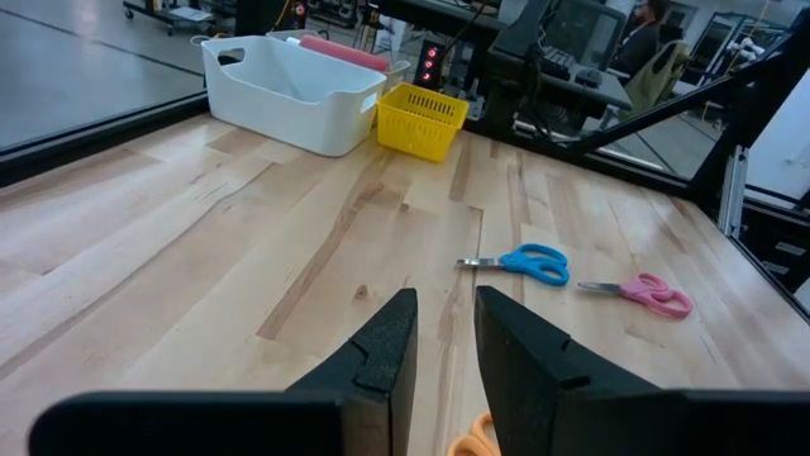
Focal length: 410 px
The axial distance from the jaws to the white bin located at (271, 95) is 38.4 centimetres.
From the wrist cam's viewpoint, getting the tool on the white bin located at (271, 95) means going up.
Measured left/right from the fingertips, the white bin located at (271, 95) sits 16.5 centimetres to the left.
